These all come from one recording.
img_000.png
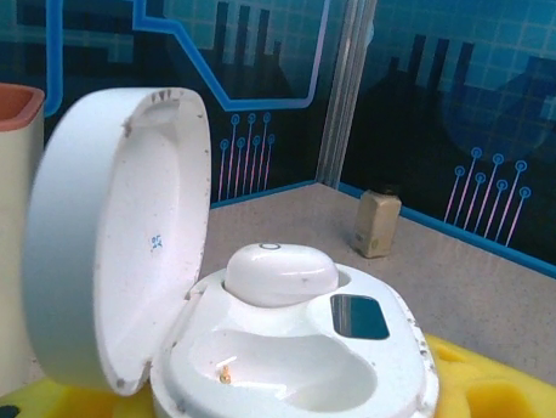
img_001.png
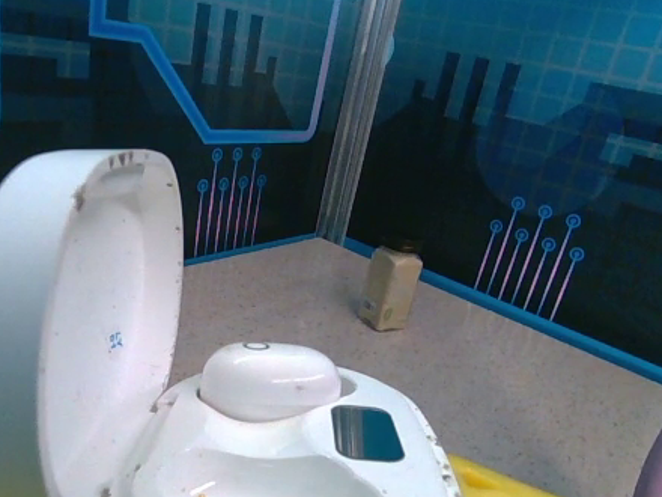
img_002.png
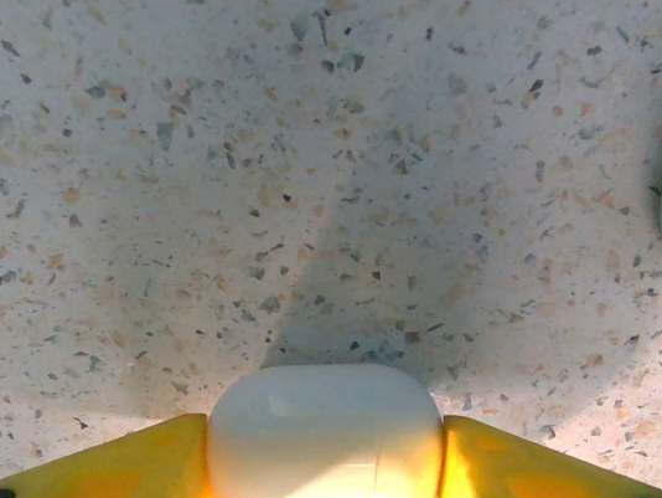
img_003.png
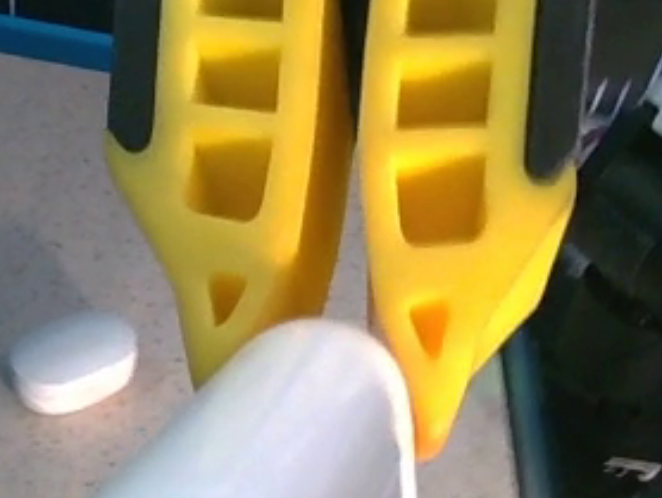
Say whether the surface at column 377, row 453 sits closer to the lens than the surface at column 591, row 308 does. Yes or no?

yes

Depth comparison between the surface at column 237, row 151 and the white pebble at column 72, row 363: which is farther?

the white pebble at column 72, row 363

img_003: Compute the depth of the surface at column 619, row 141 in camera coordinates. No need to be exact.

~0.41 metres

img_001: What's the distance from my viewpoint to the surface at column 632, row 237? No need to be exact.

~0.74 metres

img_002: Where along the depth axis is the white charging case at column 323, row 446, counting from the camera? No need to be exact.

~0.08 metres

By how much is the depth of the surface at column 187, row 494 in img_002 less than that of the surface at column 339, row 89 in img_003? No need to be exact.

0.05 metres

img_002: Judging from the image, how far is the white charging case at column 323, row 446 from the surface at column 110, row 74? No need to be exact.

~0.07 metres

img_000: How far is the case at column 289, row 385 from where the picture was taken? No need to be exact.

~0.06 metres

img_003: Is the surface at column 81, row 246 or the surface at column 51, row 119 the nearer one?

the surface at column 81, row 246

